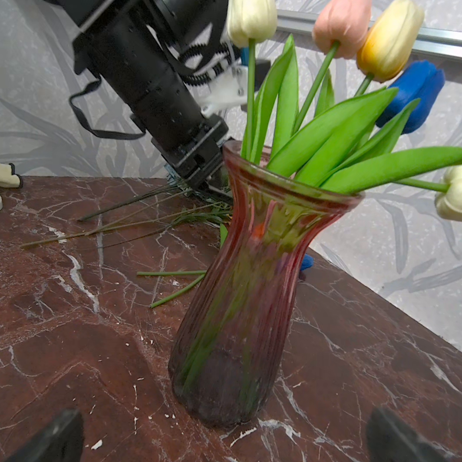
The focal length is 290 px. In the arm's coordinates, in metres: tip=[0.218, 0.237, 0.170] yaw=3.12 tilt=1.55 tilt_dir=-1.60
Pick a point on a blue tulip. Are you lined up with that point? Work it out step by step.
Blue tulip: pixel (419, 84)
Going straight down, the gripper lands: below the image
Gap right in the image ≈ 0.105 m
Gap up in the image ≈ 0.156 m
Image right, in the arm's axes = (cos(yaw), sin(yaw)) = (cos(3.12), sin(3.12)) = (-1.000, 0.022)
Image up, in the arm's axes = (-sin(yaw), cos(yaw)) = (-0.022, -1.000)
Move = gap right · image right + gap up · image up = 0.105 · (-1.000, 0.022) + 0.156 · (-0.022, -1.000) = (-0.108, -0.154) m
Target = tip + move = (0.218, 0.237) + (-0.108, -0.154) = (0.110, 0.083) m
Distance to move = √((-0.108)² + (-0.154)²) = 0.188 m
Lined up (within 0.02 m)? 0.188 ≥ 0.02, so no
